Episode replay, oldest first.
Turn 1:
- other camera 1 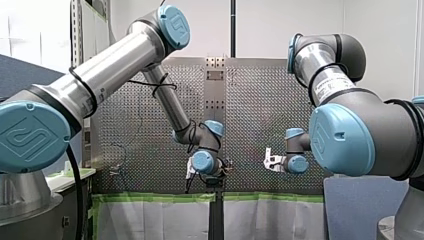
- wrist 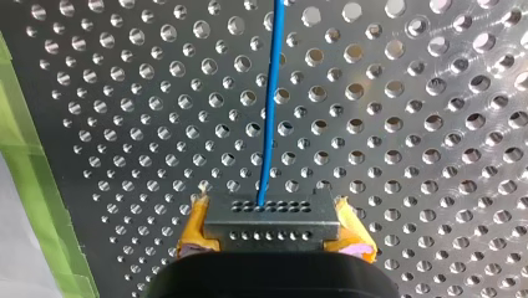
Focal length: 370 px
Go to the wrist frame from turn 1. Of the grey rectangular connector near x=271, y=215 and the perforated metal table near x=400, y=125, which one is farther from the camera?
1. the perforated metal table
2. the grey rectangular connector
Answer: 1
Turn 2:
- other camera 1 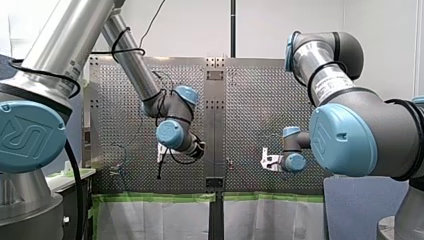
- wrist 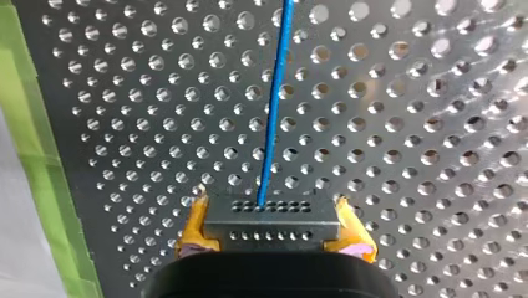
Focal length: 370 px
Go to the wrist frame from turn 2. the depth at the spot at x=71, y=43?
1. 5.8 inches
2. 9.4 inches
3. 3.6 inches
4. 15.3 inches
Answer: 2
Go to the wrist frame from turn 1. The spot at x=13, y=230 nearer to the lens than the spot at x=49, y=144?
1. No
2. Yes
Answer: 1
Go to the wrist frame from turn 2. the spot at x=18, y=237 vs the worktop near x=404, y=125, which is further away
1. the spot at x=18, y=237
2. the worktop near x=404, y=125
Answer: 1
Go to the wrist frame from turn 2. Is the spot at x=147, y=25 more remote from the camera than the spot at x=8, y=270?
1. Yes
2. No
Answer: 2
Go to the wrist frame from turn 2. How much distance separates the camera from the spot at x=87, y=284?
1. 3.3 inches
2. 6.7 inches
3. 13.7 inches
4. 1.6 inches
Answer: 3
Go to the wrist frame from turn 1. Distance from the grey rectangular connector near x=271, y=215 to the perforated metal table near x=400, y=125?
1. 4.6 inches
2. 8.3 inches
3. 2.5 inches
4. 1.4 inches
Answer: 1
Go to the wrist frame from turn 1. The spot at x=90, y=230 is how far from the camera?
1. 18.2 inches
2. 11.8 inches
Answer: 2
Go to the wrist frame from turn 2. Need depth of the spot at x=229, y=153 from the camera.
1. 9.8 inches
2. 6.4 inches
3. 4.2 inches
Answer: 1
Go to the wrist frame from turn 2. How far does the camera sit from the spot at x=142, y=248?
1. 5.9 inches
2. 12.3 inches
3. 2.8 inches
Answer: 2
